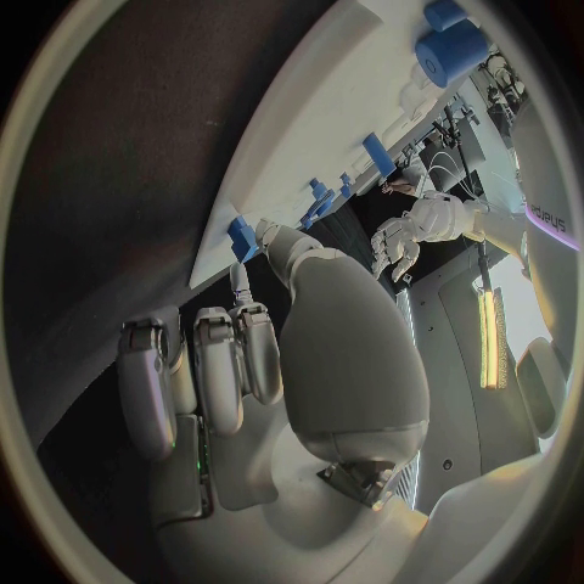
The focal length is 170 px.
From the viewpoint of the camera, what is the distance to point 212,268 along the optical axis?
183 mm

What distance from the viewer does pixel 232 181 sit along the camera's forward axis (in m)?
0.09

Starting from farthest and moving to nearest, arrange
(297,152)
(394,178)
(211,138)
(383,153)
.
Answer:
(394,178), (383,153), (297,152), (211,138)

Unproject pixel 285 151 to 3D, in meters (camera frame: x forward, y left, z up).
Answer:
(0.074, 0.001, 0.058)

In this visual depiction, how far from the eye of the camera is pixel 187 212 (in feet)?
0.29

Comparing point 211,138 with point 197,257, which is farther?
point 197,257

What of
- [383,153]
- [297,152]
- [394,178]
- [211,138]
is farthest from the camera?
[394,178]

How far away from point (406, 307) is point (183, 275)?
10.270 ft

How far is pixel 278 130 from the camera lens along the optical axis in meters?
0.06

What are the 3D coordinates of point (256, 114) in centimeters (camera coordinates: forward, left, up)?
(6.2, 1.5, 6.9)

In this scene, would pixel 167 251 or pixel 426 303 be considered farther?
pixel 426 303

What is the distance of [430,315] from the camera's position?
1.78 m

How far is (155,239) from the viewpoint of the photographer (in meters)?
0.08

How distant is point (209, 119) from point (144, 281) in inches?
4.19

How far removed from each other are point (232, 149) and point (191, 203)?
3.7cm

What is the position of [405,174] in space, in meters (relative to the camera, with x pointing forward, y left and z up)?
(1.426, -1.374, 1.088)

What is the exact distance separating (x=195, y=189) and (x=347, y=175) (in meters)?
0.25

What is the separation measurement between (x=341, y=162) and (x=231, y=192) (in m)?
0.12

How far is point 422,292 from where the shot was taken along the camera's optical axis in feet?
7.25

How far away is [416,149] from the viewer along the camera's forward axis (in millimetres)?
859

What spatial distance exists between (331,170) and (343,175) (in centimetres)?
10.5

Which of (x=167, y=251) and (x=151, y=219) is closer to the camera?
(x=151, y=219)

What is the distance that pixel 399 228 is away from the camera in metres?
0.33
